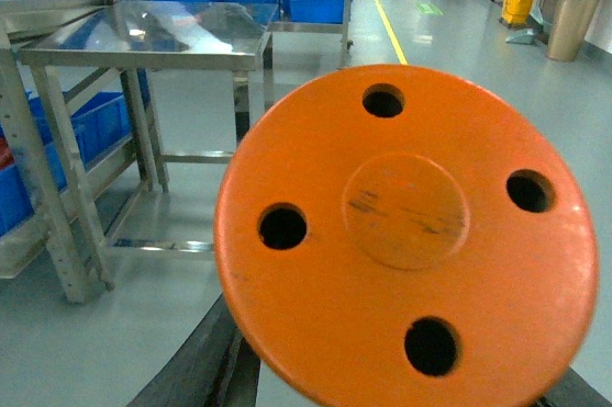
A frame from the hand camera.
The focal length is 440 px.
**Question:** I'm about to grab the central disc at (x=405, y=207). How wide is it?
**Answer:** 2.2 cm.

